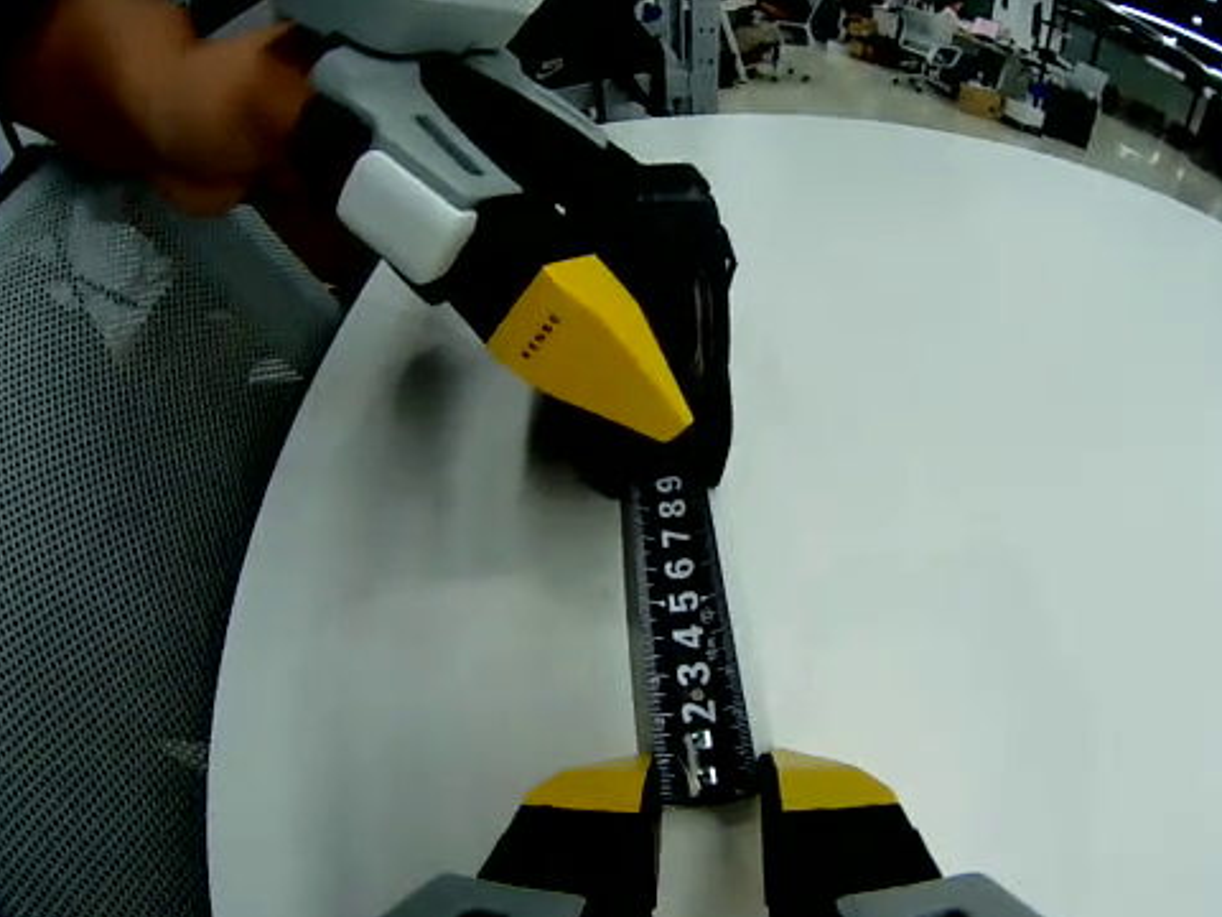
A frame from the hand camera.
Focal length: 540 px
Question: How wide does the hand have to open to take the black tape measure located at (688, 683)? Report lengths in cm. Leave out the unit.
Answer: 2.5

